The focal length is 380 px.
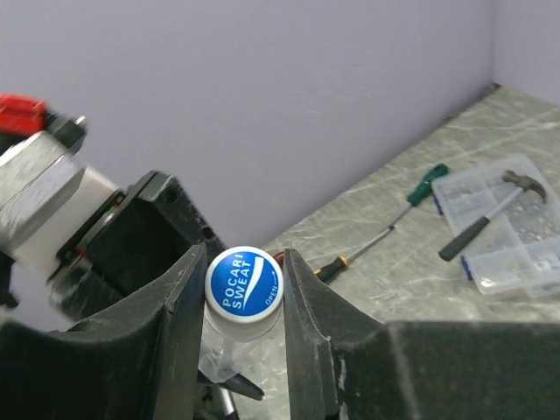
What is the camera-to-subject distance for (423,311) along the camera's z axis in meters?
0.528

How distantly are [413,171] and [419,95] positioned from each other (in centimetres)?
14.5

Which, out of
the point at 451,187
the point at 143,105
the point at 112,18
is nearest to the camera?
the point at 112,18

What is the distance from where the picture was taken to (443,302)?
1.724 feet

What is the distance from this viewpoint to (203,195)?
63.9 cm

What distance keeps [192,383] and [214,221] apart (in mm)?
568

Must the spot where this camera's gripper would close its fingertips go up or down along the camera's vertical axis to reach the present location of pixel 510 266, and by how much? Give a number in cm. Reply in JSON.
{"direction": "down", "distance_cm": 5.2}

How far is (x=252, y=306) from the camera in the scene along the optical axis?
13.1cm

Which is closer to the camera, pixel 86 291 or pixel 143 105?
pixel 86 291

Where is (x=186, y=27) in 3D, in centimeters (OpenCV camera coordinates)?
(-12.4, -24.2, 49.5)

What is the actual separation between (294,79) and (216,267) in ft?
1.682

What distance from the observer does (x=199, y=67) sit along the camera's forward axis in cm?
52.8

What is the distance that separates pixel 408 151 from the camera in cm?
73.1

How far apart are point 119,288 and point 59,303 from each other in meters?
0.038

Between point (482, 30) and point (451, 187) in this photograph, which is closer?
point (451, 187)

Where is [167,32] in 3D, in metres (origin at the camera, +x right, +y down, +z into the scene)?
(-0.149, -0.233, 0.490)

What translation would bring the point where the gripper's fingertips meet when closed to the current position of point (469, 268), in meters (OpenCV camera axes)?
(0.255, 0.057, 0.349)

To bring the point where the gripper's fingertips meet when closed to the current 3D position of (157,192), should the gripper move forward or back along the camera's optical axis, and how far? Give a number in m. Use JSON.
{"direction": "forward", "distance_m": 0.053}

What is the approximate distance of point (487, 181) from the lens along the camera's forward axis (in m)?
0.567

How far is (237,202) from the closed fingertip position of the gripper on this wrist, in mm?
529

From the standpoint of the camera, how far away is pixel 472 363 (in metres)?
0.032

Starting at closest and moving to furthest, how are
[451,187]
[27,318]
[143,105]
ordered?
1. [143,105]
2. [451,187]
3. [27,318]

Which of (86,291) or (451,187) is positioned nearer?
(86,291)

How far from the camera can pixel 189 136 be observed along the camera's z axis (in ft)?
1.888

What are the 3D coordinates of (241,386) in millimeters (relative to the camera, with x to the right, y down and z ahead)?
(-21, 98, 210)

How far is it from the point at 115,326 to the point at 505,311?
20.94 inches

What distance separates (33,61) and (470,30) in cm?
69.5
